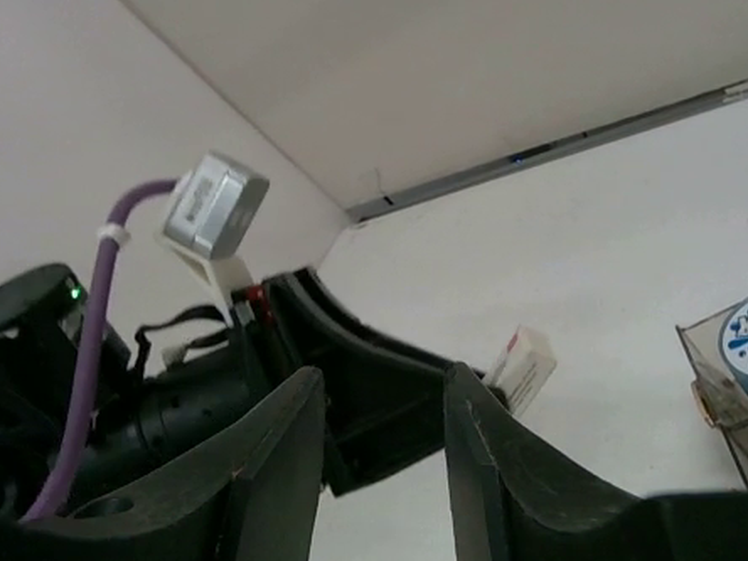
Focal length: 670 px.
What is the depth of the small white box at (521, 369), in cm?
32.0
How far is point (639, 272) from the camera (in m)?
0.553
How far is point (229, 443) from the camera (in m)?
0.098
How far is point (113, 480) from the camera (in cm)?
29.4
